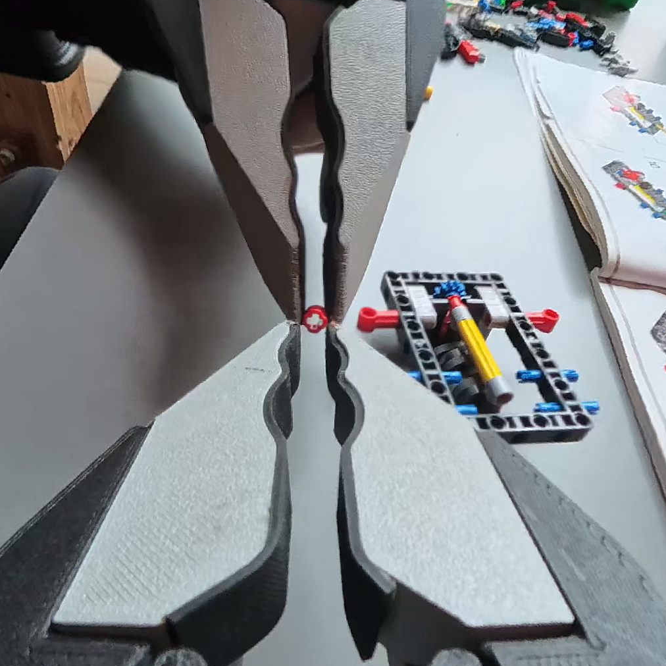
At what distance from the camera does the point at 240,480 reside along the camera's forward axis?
0.083 metres

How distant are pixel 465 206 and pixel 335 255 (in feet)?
0.574

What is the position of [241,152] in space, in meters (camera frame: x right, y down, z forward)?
(-0.027, -0.051, 0.159)

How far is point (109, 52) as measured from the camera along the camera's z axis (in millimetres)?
283

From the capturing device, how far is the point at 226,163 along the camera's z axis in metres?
0.161

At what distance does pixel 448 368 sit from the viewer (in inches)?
8.28

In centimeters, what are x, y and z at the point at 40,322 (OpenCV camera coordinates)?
(-11.7, -0.3, 20.9)

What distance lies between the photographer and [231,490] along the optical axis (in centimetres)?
8.0

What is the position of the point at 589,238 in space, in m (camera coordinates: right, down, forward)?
(0.148, -0.052, 0.320)

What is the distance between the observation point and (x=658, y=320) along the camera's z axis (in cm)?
27.8

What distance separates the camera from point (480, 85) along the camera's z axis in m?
0.413

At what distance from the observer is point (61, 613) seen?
0.200 ft

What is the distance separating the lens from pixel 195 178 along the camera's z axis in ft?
0.930
